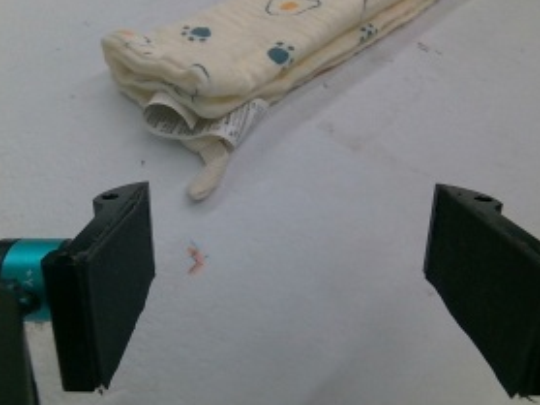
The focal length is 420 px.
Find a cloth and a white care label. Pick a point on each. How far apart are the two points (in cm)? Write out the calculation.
Cloth: at (227, 59), depth ≈ 18.9 cm
White care label: at (171, 121), depth ≈ 19.0 cm
Offset in the image plane ≈ 3.8 cm
Depth offset = 19.0 − 18.9 = 0.1 cm
Distance = √(offset in the image plane² + depth offset²) = √(3.8² + 0.1²) = 3.8 cm
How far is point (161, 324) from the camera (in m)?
0.138
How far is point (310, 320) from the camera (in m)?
0.142
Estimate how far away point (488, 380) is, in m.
0.132
